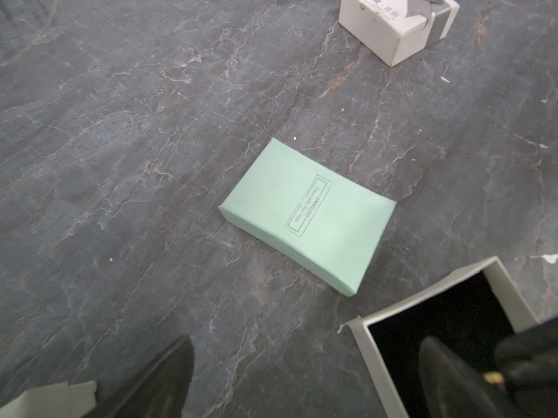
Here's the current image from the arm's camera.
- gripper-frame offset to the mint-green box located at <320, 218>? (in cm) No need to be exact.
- Right 1 cm, up 3 cm, forward 4 cm
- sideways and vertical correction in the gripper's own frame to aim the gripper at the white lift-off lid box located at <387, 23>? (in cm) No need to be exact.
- Right 7 cm, up 13 cm
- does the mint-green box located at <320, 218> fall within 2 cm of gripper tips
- No
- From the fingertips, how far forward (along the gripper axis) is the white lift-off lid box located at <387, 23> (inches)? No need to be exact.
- About 7 in
